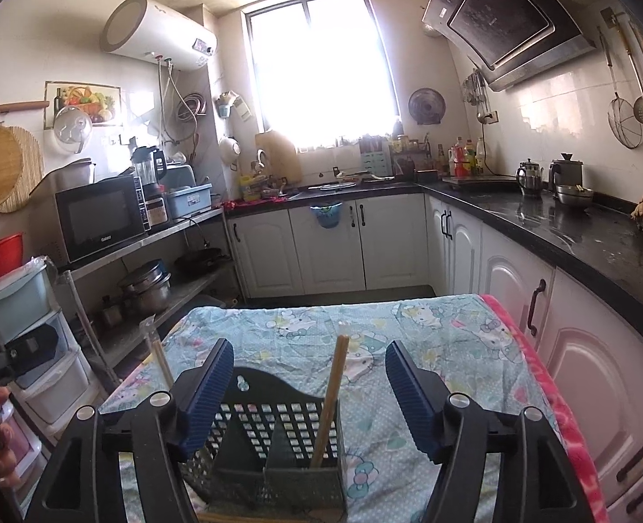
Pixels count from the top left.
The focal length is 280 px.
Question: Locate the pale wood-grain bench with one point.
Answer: no pale wood-grain bench visible

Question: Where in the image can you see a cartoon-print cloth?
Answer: (x=424, y=340)

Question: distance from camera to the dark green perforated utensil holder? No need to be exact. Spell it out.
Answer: twenty-two centimetres

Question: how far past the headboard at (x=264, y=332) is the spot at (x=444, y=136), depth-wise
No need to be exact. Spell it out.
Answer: not in the image

